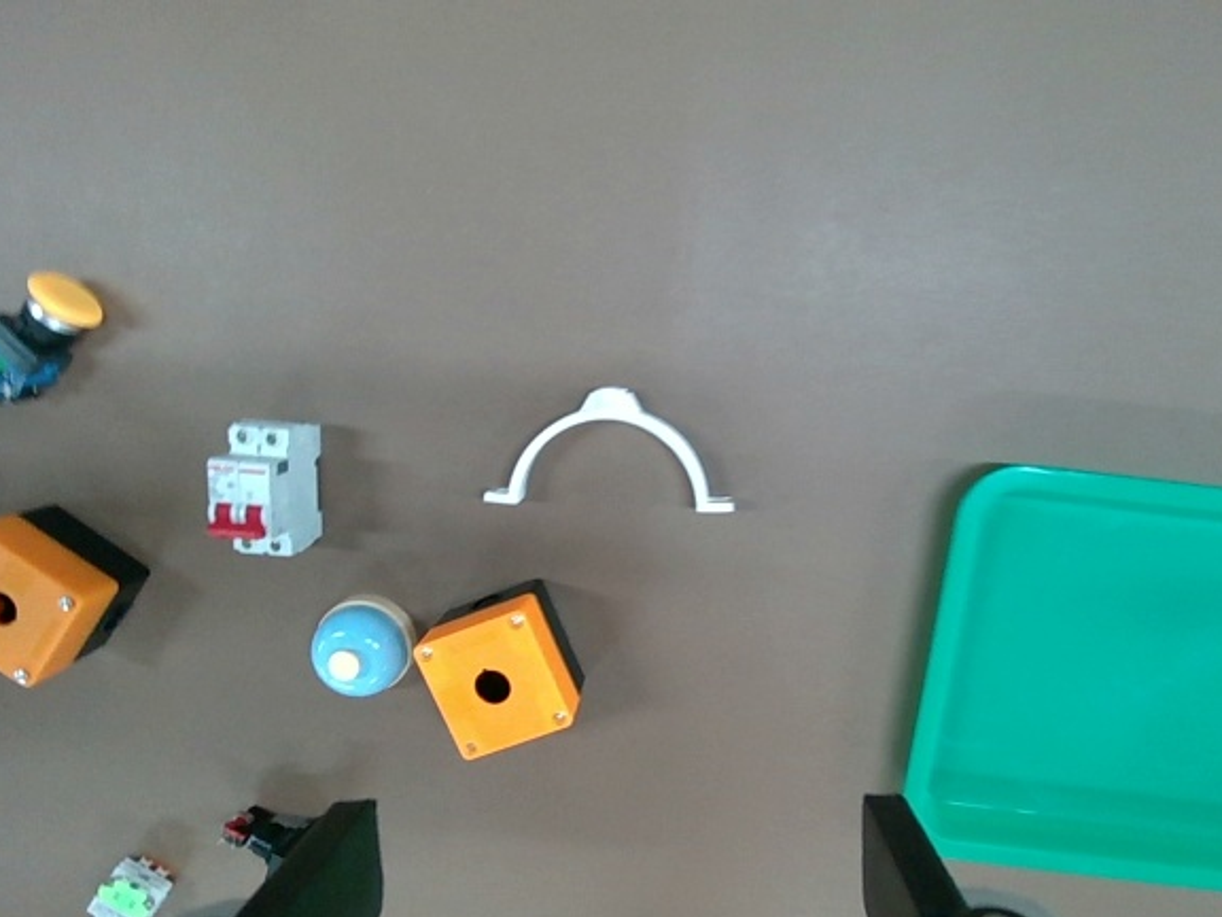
Looking at the picture, what's the actual width of the circuit breaker at (262, 487), in mm? Return JSON.
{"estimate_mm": 62}

closer one? the circuit breaker at (262, 487) / the green tray
Return JSON.
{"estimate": "circuit breaker"}

